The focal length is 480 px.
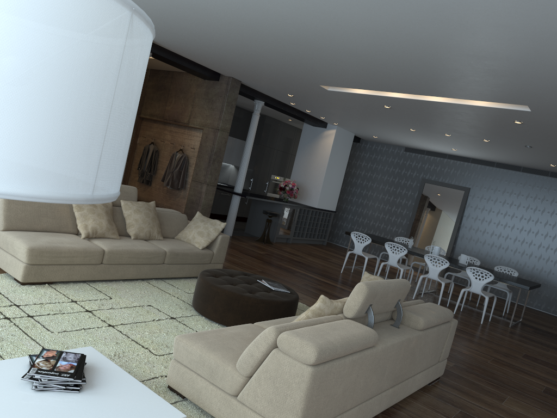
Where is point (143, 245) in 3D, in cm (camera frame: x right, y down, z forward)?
(-149, 40, 532)

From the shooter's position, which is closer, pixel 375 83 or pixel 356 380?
pixel 356 380

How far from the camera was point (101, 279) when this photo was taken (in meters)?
4.85

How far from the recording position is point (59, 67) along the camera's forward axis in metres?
0.75

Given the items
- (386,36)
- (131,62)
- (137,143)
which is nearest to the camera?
(131,62)

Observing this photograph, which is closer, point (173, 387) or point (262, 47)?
point (173, 387)

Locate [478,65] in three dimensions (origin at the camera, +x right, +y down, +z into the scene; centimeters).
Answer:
(196, -140, 472)

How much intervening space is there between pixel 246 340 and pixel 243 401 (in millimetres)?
539

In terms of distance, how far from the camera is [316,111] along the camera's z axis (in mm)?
10223

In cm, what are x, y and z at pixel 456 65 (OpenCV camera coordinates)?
(180, -145, 489)

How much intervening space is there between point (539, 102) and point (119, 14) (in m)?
5.71

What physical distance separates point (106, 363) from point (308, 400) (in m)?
1.21

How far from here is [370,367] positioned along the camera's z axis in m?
3.01

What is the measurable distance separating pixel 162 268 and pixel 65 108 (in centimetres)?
484

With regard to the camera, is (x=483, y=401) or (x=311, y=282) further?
(x=311, y=282)

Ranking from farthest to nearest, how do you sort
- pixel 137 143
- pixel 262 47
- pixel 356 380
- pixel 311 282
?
pixel 137 143 > pixel 311 282 > pixel 262 47 > pixel 356 380

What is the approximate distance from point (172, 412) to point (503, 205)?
1038cm

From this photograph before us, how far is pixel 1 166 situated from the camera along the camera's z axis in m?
0.71

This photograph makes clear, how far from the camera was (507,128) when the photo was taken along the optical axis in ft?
23.8

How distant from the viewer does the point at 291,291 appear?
16.4ft

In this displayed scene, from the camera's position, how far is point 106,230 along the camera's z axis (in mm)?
5144

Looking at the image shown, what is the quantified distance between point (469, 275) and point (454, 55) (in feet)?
13.8

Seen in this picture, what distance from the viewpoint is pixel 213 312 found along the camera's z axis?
447 centimetres
